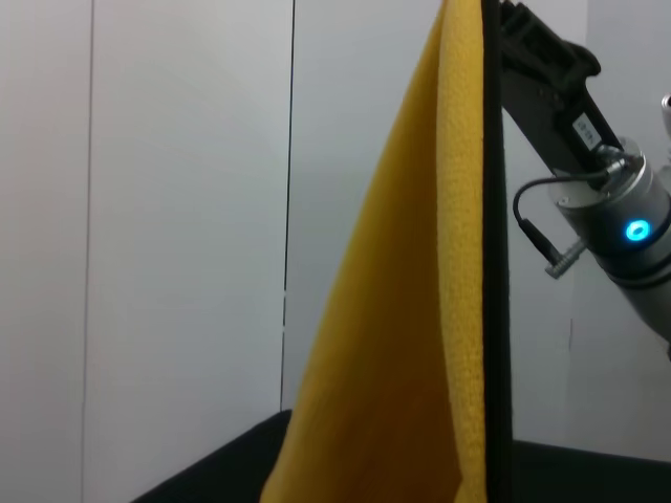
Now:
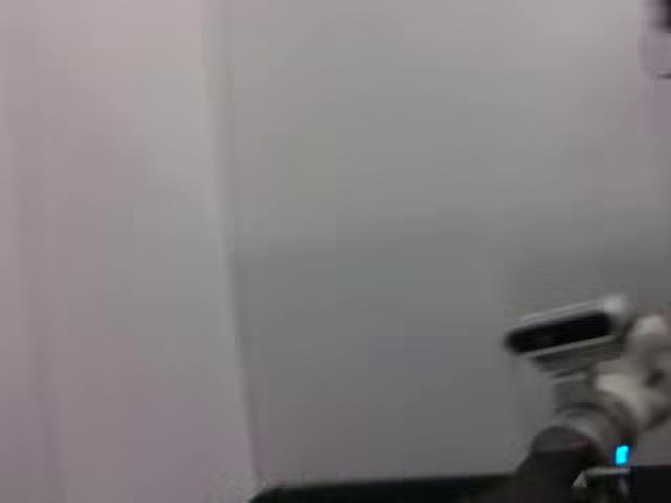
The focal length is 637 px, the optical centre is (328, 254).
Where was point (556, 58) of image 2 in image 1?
[639, 14]
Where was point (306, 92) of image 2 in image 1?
[362, 18]
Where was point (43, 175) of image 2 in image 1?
[71, 47]
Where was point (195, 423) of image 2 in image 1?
[199, 346]
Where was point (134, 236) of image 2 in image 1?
[161, 136]
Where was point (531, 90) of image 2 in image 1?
[607, 45]
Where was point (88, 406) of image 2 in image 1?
[90, 304]
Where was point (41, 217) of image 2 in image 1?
[63, 92]
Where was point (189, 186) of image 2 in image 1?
[225, 96]
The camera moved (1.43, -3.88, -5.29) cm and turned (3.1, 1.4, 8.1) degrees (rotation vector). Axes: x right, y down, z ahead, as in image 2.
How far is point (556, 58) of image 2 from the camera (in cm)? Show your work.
Same point in image 1: (639, 14)
Lens distortion: small
With the camera's turn undone = (639, 14) rotated by (-3.1, -1.4, -8.1) degrees = (581, 16)
Parallax in y = 16 - 58 = -42 px
Pixels from centre = 16 - 254 = -238 px
Depth = (focal length × move down - pixels from centre × move ahead) / parallax = (637 × (-3.88) - (-238) × (-5.29)) / (-42) = (-2471.56 - 1259.02) / (-42) = -3730.58 / (-42) = 88.8 cm
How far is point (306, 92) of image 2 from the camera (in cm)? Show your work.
Same point in image 1: (362, 18)
Lens distortion: small
With the camera's turn undone = (362, 18) rotated by (-3.1, -1.4, -8.1) degrees = (315, 55)
Parallax in y = 55 - 92 = -37 px
Pixels from centre = 55 - 254 = -199 px
Depth = (focal length × move down - pixels from centre × move ahead) / parallax = (637 × (-3.88) - (-199) × (-5.29)) / (-37) = (-2471.56 - 1052.71) / (-37) = -3524.27 / (-37) = 95.3 cm
